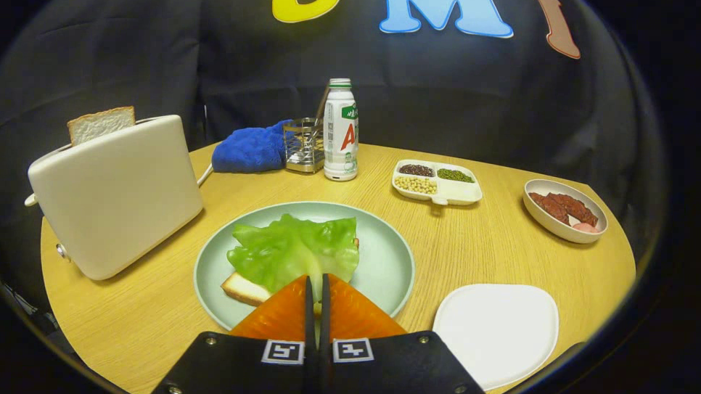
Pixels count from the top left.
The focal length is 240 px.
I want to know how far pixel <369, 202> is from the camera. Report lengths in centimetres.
It's 36.7 centimetres away.
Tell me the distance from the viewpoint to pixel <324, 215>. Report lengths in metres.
The camera is 0.286 metres from pixel <324, 215>.
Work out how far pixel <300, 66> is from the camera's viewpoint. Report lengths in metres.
It's roughly 0.623 metres from the lens.
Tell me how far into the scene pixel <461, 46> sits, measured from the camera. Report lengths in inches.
The camera is 16.9 inches from pixel <461, 46>.
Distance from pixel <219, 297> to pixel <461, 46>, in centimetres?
The distance is about 71.3 centimetres.
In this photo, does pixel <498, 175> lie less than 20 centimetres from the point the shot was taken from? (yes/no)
no
